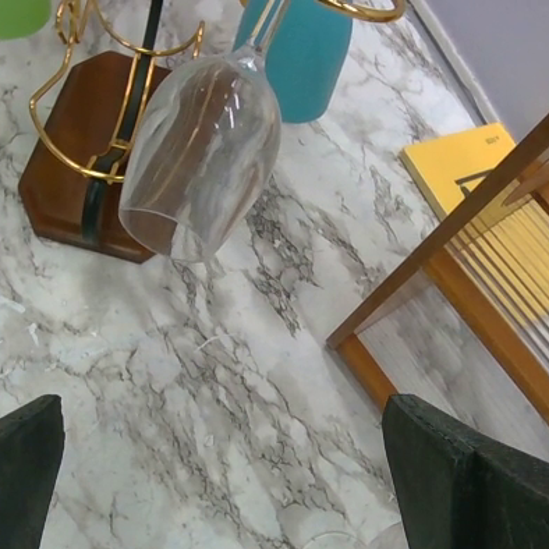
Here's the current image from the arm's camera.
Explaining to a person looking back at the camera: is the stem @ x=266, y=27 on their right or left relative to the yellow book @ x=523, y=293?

right

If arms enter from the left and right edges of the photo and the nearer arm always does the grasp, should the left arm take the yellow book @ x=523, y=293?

no

